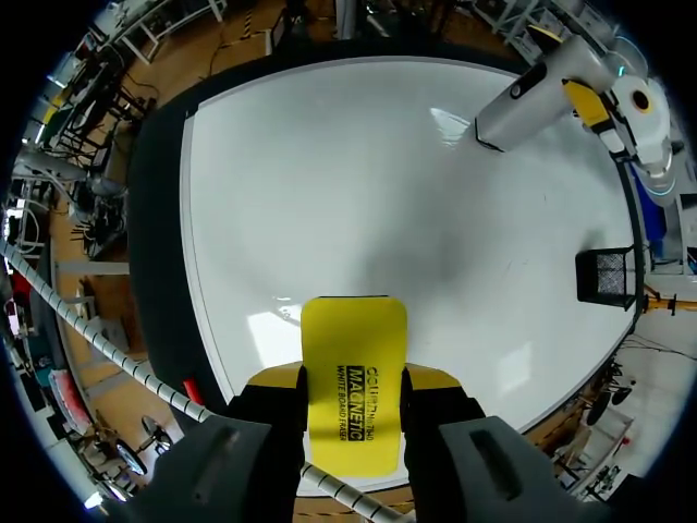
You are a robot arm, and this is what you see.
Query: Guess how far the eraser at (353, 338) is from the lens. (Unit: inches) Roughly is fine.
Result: ~4 in
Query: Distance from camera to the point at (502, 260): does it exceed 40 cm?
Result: No
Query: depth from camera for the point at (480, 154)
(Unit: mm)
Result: ~217 mm
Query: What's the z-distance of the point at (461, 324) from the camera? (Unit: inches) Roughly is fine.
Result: ~8 in
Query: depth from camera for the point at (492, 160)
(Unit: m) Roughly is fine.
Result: ~0.22 m
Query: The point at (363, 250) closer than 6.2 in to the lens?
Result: No
